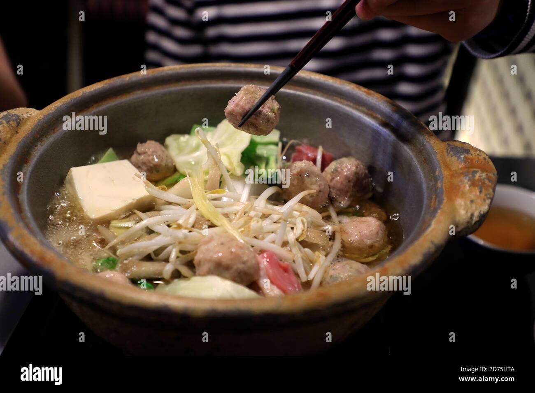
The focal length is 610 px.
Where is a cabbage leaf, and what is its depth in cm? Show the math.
Pixel: (208, 288)
Opposite edges: (156, 287), (259, 296)
Size in the image = √((259 - 156)² + (296 - 287)²) = 103 px
Real size ≈ 5.5 cm
Depth = focal length · real size / size in the image = 610 · 5.5 / 103 = 32.6 cm
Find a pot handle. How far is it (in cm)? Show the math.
Pixel: (468, 184)
Opposite edges: (465, 143), (471, 232)
Size in the image = √((471 - 465)² + (232 - 143)²) = 89 px
Real size ≈ 5.0 cm
Depth = focal length · real size / size in the image = 610 · 5.0 / 89 = 34.3 cm
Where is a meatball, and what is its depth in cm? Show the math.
Pixel: (226, 259)
Opposite edges: (197, 248), (259, 270)
Size in the image = √((259 - 197)² + (270 - 248)²) = 66 px
Real size ≈ 3.6 cm
Depth = focal length · real size / size in the image = 610 · 3.6 / 66 = 33.3 cm
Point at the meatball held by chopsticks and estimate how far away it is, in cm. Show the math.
Pixel: (259, 117)
Opposite edges: (230, 99), (278, 123)
Size in the image = √((278 - 230)² + (123 - 99)²) = 54 px
Real size ≈ 3.6 cm
Depth = focal length · real size / size in the image = 610 · 3.6 / 54 = 40.7 cm
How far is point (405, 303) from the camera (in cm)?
42.2
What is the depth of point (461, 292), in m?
0.44
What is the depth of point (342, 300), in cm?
29.3
